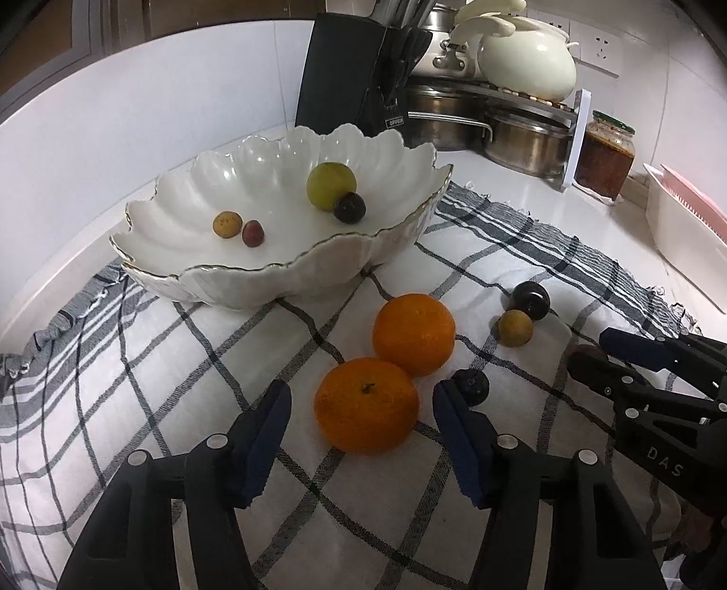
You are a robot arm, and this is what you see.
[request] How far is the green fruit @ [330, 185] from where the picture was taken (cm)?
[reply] Around 25.3 cm.
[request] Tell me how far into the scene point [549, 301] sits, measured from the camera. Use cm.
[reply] Around 17.3 cm.
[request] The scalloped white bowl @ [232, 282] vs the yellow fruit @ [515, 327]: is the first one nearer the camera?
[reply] Yes.
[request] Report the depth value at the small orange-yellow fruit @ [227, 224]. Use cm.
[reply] Around 24.2 cm.
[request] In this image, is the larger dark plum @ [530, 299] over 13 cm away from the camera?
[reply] Yes.
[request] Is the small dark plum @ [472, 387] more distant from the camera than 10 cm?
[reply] Yes.
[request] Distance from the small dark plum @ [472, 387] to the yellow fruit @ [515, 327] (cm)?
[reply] Around 5.0 cm.
